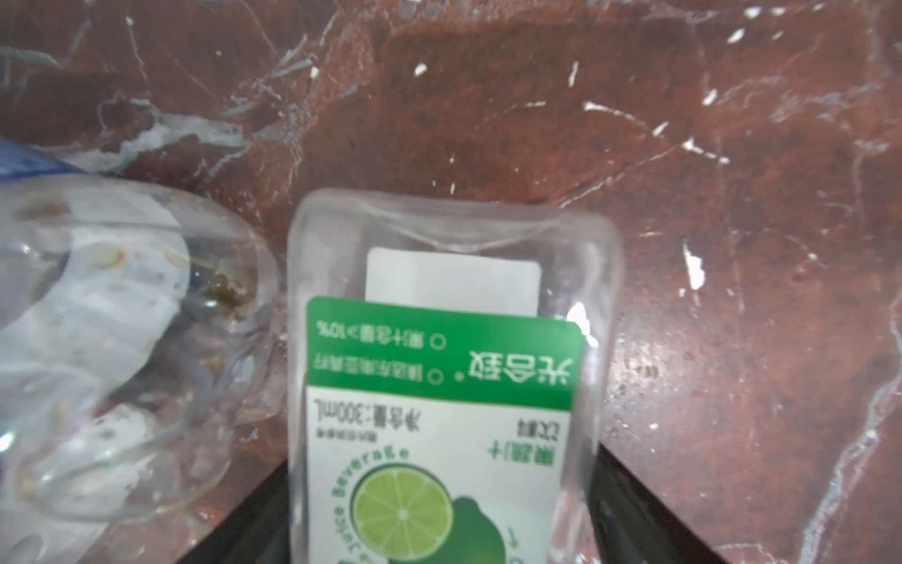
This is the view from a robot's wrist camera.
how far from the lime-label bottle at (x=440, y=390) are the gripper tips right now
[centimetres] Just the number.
4.8
